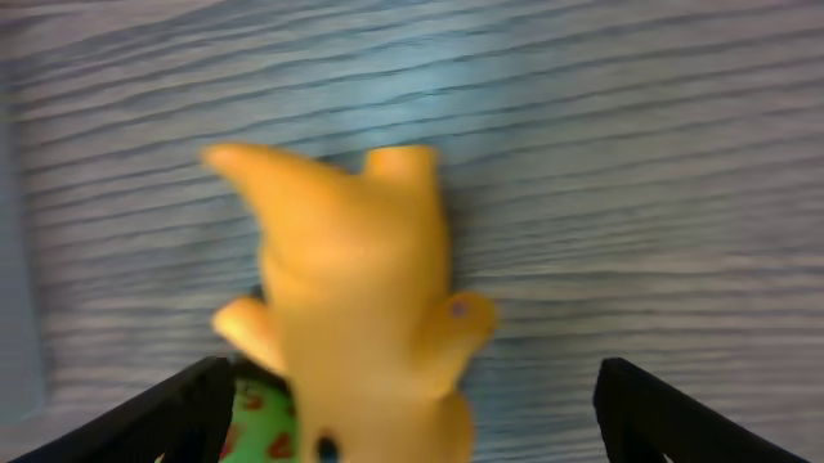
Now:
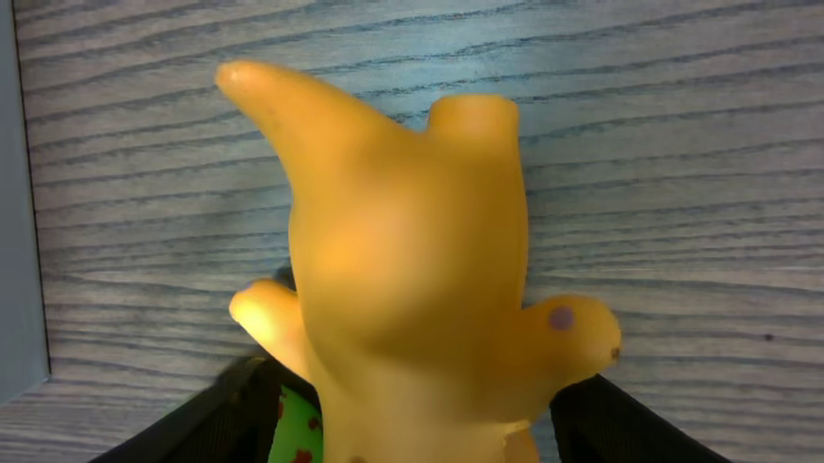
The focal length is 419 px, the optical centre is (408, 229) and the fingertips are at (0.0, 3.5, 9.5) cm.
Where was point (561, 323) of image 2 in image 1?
[458, 312]
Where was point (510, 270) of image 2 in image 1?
[425, 275]
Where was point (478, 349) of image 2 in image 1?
[403, 334]
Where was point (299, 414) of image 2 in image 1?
[275, 404]
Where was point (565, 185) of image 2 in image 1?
[486, 203]
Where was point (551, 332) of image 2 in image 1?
[452, 319]
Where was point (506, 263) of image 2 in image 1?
[421, 270]
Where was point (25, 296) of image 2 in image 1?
[25, 329]
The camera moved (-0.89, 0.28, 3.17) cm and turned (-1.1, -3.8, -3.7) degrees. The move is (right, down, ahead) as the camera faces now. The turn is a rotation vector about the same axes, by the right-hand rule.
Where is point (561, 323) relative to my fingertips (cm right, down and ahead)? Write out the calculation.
Match in image 1: (458, 312)
Lens distortion: small
Without the rotation = (458, 312) rotated by (1.1, 3.8, 3.7) degrees = (481, 308)
Parallax in x = 481 - 561 = -80 px
Pixels from centre = 481 - 408 = 73 px
Depth = (focal length * move right - pixels from centre * move ahead) / parallax = (419 * (-0.89) - 73 * 3.17) / (-80) = (-372.91 - 231.41) / (-80) = -604.32 / (-80) = 7.6 cm
Right of the camera = (x - centre x) * depth / focal length = (561 - 408) * 7.6 / 419 = 2.8 cm
Down from the camera = (y - centre y) * depth / focal length = (323 - 229) * 7.6 / 419 = 1.7 cm
From the fingertips = (right, down, depth) - fingertips = (2.8, 1.7, 7.6) - (0.0, 3.5, 9.5) = (2.8, -1.8, -1.9) cm
Between the fingers? no
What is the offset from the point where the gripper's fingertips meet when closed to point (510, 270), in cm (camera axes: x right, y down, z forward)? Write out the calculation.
Match in image 1: (425, 275)
Lens distortion: small
Without the rotation = (425, 275) rotated by (1.1, 3.8, 3.7) degrees = (450, 269)
Parallax in x = 450 - 510 = -60 px
Pixels from centre = 450 - 408 = 42 px
Depth = (focal length * move right - pixels from centre * move ahead) / parallax = (419 * (-0.89) - 42 * 3.17) / (-60) = (-372.91 - 133.14) / (-60) = -506.05 / (-60) = 8.4 cm
Right of the camera = (x - centre x) * depth / focal length = (510 - 408) * 8.4 / 419 = 2.0 cm
Down from the camera = (y - centre y) * depth / focal length = (270 - 229) * 8.4 / 419 = 0.8 cm
From the fingertips = (right, down, depth) - fingertips = (2.0, 0.8, 8.4) - (0.0, 3.5, 9.5) = (2.0, -2.7, -1.1) cm
Between the fingers? no
